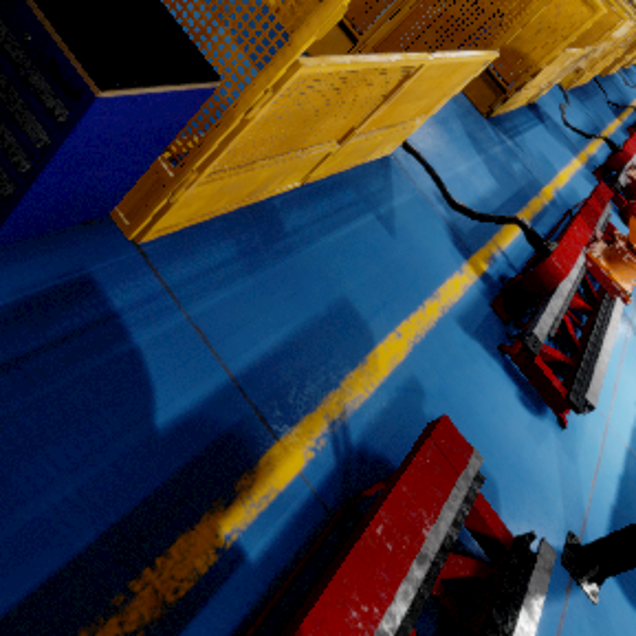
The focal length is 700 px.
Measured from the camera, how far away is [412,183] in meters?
7.29

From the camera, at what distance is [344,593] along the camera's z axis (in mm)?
2960

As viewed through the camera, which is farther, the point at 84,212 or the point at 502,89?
the point at 502,89

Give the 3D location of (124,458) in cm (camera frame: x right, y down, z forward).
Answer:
(-88, 61, 330)

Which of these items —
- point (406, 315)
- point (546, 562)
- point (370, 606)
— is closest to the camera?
point (370, 606)

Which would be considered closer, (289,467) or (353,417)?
(289,467)

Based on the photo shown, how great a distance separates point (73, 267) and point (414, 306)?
306cm

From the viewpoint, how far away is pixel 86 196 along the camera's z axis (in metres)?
3.35

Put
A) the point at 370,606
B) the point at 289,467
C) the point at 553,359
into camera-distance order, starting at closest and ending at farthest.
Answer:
the point at 370,606 < the point at 289,467 < the point at 553,359

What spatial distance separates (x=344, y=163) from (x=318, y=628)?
4.29m

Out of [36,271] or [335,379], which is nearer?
[36,271]

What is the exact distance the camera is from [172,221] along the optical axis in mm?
4200

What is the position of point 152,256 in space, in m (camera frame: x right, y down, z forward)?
(-0.97, -0.38, 4.09)

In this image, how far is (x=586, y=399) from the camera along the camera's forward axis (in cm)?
626

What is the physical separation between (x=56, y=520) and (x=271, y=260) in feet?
7.81

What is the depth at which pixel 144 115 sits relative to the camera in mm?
2952

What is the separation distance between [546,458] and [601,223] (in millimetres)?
5312

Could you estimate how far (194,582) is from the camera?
3.25 meters

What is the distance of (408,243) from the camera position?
6.46 meters

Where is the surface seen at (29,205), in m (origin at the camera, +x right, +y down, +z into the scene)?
(-1.26, -0.51, 3.01)

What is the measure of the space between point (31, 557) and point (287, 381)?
1.84 meters

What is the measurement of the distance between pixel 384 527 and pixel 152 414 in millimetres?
1211

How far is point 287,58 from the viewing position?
318 cm
